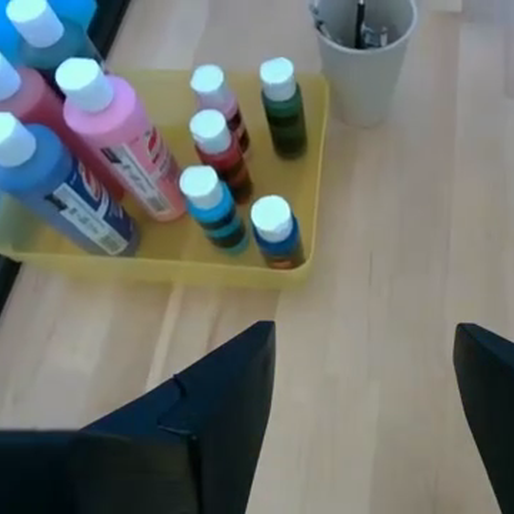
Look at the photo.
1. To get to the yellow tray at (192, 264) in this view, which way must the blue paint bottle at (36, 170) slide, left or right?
Right
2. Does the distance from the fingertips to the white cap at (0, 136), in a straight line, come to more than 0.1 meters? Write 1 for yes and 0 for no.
1
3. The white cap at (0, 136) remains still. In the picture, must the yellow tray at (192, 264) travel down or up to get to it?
Up
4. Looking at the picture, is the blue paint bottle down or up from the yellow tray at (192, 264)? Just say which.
Up
